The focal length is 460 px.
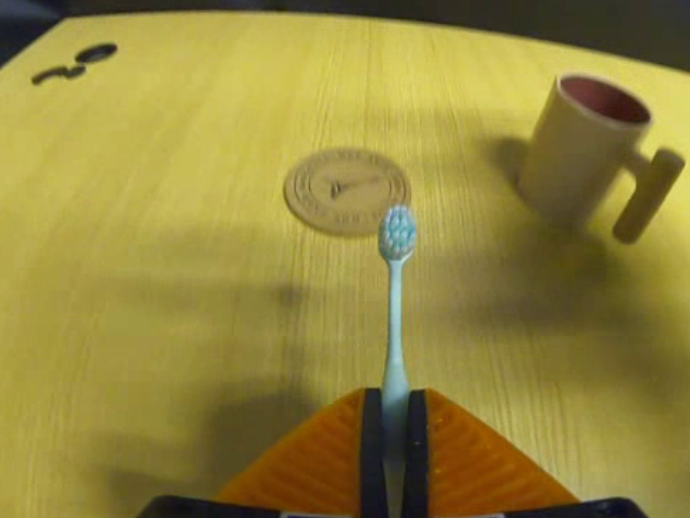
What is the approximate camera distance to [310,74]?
1.381ft

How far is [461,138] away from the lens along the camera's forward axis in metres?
0.368

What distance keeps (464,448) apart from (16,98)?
0.513 m

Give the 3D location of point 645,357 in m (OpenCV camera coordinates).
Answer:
(0.181, 0.077, 0.232)

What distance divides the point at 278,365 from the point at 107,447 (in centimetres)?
10.6

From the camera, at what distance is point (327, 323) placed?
9.78 inches

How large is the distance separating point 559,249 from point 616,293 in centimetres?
5.4

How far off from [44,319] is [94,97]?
265mm

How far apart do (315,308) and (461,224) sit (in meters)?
0.122

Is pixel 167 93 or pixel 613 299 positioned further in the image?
pixel 167 93

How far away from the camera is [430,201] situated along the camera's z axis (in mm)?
315

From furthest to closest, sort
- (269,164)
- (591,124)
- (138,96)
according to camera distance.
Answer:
(138,96), (269,164), (591,124)

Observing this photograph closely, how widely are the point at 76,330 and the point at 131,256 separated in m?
0.065

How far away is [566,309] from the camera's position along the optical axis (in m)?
0.257

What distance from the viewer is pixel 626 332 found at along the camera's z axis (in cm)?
24.5

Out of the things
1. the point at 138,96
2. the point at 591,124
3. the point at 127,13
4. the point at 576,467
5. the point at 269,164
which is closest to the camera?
the point at 576,467

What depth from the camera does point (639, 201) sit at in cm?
24.8

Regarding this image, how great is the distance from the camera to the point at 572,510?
69mm

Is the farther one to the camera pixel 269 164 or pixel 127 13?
pixel 127 13

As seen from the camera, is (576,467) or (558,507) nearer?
(558,507)

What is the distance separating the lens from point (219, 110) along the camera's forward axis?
0.370 m

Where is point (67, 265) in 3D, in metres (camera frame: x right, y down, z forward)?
(-0.178, 0.011, 0.255)

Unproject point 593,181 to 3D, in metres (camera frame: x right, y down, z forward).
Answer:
(0.168, -0.056, 0.272)
